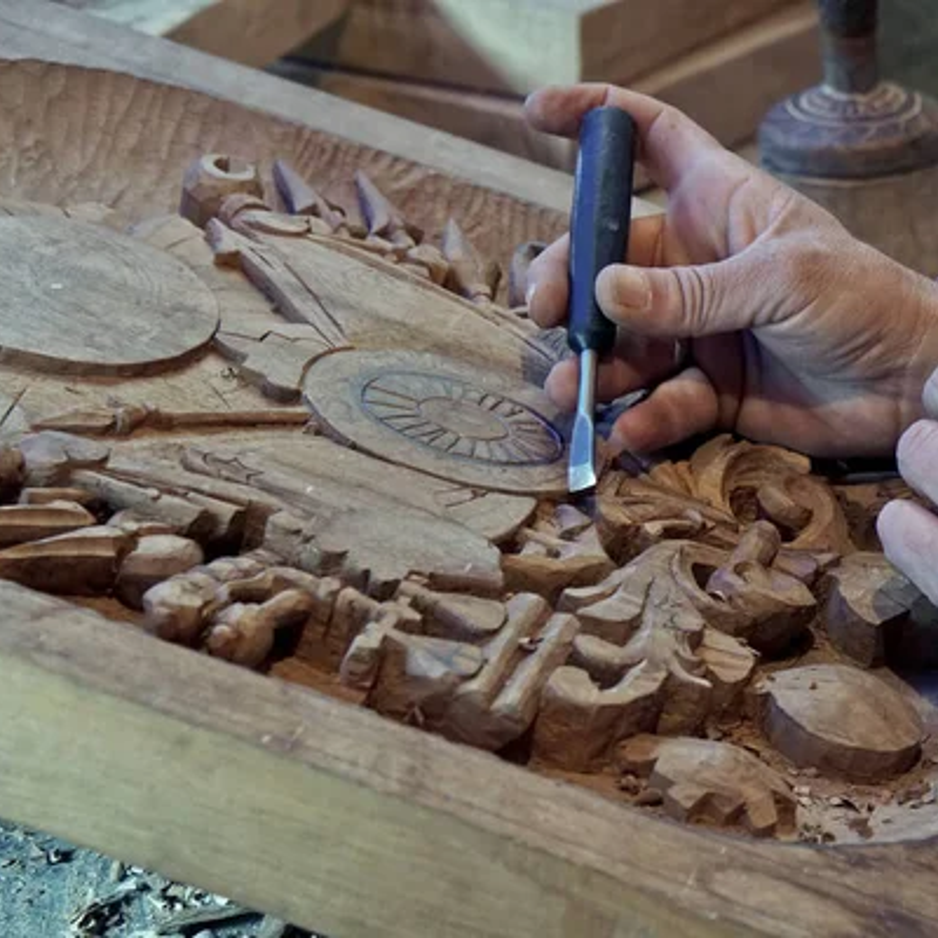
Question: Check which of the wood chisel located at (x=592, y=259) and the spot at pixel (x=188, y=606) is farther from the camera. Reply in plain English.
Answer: Between the spot at pixel (x=188, y=606) and the wood chisel located at (x=592, y=259), the one that lies farther from the camera is the wood chisel located at (x=592, y=259).

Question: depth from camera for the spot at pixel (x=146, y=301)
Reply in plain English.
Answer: From the lens, the spot at pixel (x=146, y=301) is about 90 centimetres away.

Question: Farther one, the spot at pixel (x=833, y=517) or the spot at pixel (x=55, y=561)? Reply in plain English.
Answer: Of the spot at pixel (x=833, y=517) and the spot at pixel (x=55, y=561), the more remote from the camera is the spot at pixel (x=833, y=517).

